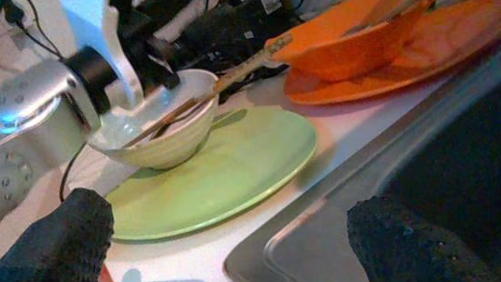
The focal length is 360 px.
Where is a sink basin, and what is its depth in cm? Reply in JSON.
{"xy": [298, 264], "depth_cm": 21.0}
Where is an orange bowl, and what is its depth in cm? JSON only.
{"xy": [318, 51], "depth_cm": 35.0}
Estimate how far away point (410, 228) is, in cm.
7.7
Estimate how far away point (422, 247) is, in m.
0.07
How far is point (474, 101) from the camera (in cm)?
27.5
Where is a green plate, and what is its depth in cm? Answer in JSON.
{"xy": [258, 148], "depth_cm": 35.1}
